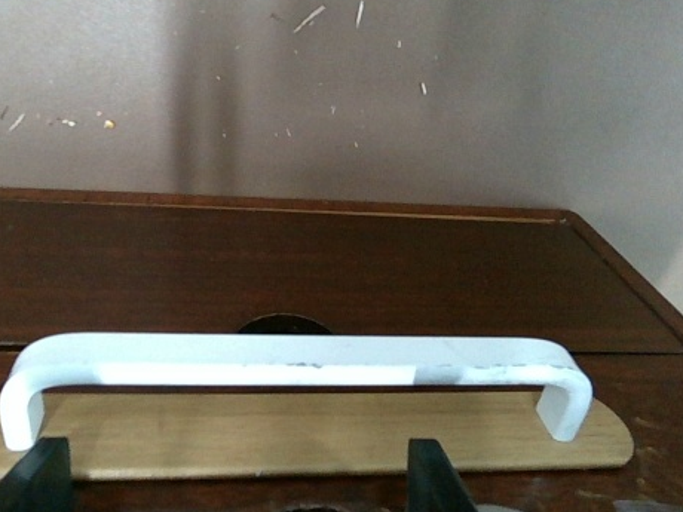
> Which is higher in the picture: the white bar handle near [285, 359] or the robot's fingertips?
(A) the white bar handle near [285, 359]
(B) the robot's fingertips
A
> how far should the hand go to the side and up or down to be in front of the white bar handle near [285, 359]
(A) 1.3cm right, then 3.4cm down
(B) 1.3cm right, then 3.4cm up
B
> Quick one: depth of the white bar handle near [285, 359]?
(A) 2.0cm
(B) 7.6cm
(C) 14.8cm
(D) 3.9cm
C
